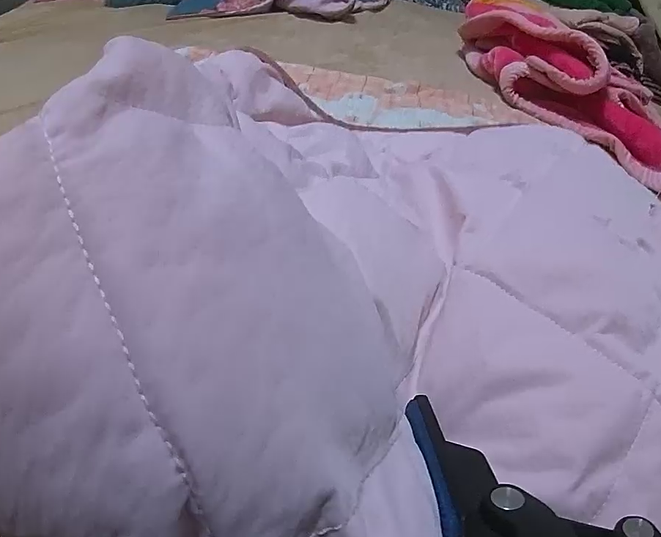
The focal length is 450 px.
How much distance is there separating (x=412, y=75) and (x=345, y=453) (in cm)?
74.2

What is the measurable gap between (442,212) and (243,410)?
0.129m

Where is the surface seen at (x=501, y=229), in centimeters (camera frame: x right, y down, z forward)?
(6.4, -1.5, 16.0)

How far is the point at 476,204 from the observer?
0.174m

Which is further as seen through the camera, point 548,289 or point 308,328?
point 548,289

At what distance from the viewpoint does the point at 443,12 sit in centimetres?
147.3

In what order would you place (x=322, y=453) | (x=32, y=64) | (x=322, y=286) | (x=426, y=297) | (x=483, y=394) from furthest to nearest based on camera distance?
(x=32, y=64) → (x=426, y=297) → (x=483, y=394) → (x=322, y=286) → (x=322, y=453)

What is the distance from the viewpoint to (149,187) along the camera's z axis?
7.2 centimetres

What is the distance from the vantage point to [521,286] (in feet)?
0.457

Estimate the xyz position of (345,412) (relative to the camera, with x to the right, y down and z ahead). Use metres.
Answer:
(0.003, 0.025, 0.076)

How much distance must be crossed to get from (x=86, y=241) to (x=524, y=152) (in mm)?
221

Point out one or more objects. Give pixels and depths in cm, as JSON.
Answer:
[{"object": "puffy pale pink quilted jacket", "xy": [477, 295], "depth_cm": 13.8}]

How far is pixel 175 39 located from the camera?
0.748 metres

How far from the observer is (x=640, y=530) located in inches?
2.35

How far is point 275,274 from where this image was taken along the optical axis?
0.260ft

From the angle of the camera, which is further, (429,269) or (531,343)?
(429,269)

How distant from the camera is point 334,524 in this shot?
0.210 ft

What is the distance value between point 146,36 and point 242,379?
36.24 inches
